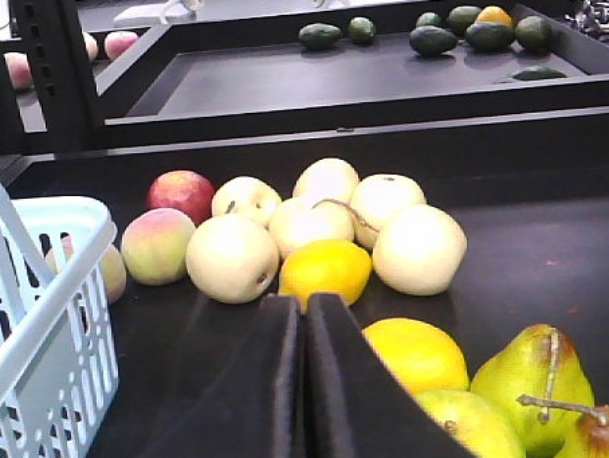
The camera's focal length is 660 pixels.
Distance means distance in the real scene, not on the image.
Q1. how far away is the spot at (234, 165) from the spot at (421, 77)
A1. about 543 millimeters

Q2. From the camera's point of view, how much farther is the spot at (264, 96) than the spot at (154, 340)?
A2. about 609 millimeters

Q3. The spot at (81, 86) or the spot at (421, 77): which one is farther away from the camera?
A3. the spot at (421, 77)

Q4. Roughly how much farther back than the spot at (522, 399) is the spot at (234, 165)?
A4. about 446 millimeters

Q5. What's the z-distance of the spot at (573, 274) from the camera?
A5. about 621 millimeters

